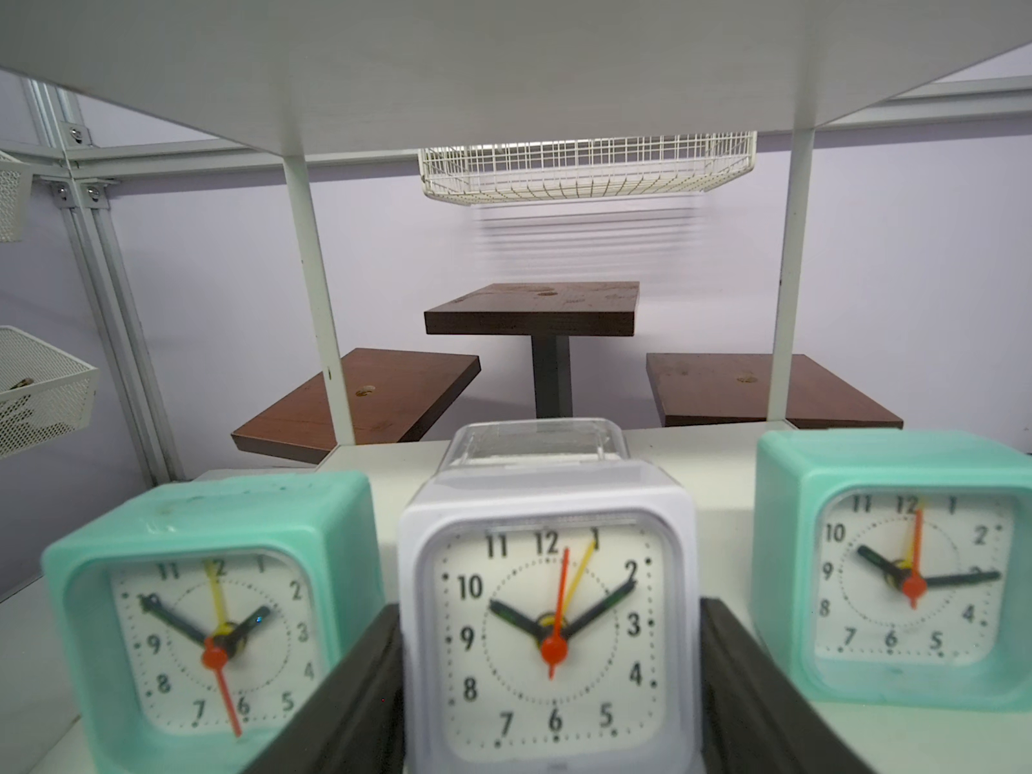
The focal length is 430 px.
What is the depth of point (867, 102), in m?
0.189
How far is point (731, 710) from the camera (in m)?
0.077
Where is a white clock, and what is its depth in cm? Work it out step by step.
Position in the image: (551, 592)
Opposite edges: (400, 601), (697, 595)
Size in pixels = √((697 − 400)² + (601 − 595)²) = 297 px
True size ≈ 5.7 cm
Depth = focal length × true size / size in pixels = 430 × 5.7 / 297 = 8.3 cm
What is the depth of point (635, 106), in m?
0.179
